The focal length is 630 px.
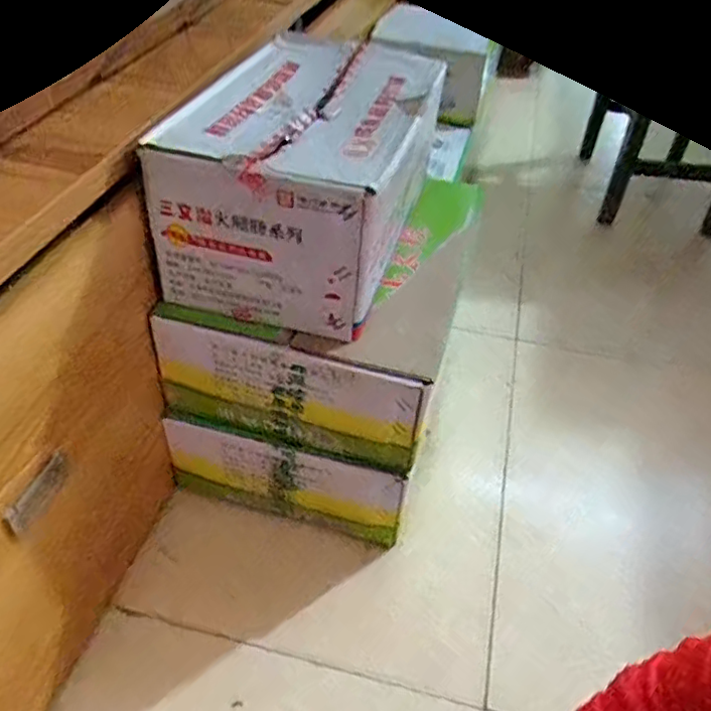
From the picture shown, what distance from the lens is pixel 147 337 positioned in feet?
2.203

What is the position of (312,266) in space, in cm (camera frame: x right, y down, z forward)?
(-3.9, -8.1, 57.7)

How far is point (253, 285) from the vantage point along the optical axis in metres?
0.609

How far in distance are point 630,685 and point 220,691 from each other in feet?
1.505

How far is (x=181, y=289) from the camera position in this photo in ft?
2.078

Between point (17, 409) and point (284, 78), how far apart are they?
1.479 feet

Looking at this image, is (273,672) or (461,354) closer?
(273,672)

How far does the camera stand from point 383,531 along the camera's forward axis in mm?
739

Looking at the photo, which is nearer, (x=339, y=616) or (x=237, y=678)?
(x=237, y=678)

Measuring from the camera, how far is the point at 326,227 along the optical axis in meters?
0.543

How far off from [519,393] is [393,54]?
20.16 inches

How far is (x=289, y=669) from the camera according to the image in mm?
655

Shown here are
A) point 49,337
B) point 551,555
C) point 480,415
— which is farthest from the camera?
point 480,415

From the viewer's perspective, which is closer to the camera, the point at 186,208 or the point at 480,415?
the point at 186,208

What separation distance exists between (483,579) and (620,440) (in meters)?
0.351

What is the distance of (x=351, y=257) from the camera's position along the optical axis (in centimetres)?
56.0

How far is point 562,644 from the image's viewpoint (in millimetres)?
737

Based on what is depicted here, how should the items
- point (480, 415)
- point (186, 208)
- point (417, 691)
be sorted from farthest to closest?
point (480, 415) > point (417, 691) > point (186, 208)

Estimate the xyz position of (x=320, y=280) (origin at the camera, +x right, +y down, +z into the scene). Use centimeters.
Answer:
(-3.2, -6.9, 58.7)

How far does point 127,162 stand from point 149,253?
0.096m

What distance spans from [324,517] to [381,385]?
24.1cm

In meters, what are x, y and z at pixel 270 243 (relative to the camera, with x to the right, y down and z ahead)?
(-0.077, -0.101, 0.570)

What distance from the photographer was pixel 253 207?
551mm
